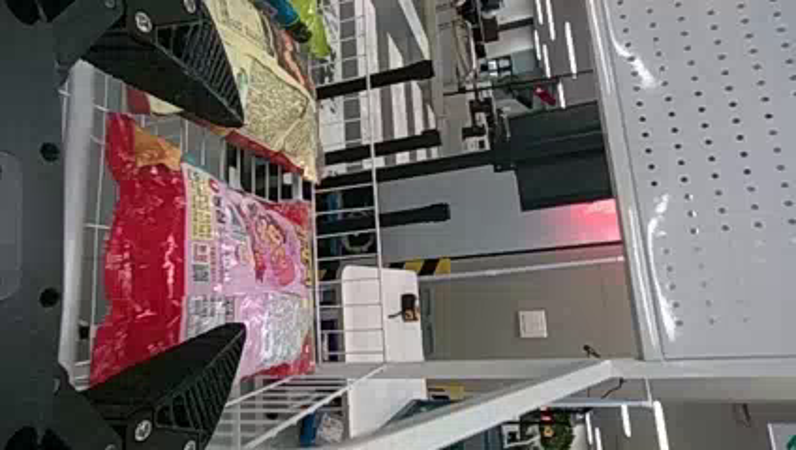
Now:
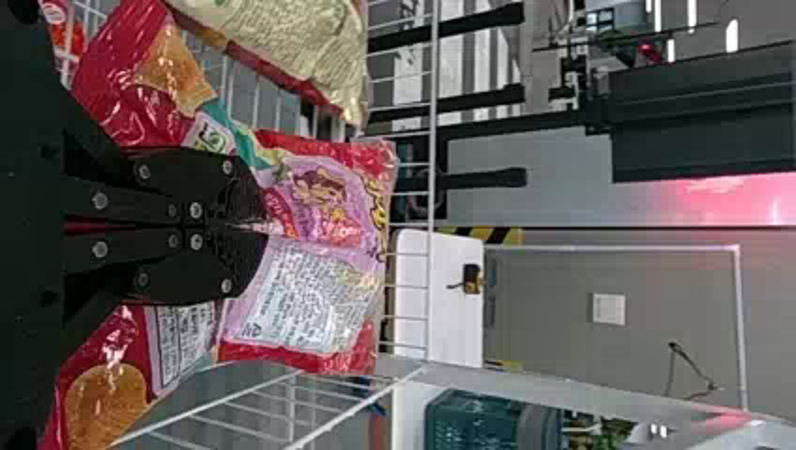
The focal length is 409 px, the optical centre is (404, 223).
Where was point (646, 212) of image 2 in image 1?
[553, 235]
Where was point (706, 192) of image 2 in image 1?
[601, 213]
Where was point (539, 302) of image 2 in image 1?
[472, 326]
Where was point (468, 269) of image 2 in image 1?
[405, 298]
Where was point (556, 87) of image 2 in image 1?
[468, 126]
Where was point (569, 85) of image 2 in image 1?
[480, 124]
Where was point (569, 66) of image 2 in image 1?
[478, 107]
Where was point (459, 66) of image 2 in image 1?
[378, 114]
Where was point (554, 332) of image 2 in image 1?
[488, 352]
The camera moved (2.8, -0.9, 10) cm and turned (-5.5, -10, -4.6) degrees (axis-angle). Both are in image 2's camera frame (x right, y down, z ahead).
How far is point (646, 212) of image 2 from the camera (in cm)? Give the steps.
Same point in image 1: (553, 235)
Lens distortion: small
With the camera's turn undone = (553, 235) rotated by (5.5, 10, 4.6) degrees = (640, 211)
Shift in x = 640 − 646 = -6 px, too small to triangulate
Depth by eye ≈ 166.6 cm
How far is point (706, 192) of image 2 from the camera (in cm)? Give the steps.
Same point in image 1: (601, 213)
Lens distortion: small
With the camera's turn undone = (601, 213) rotated by (5.5, 10, 4.6) degrees = (701, 191)
Shift in x = 701 − 706 = -5 px, too small to triangulate
Depth by eye ≈ 158.2 cm
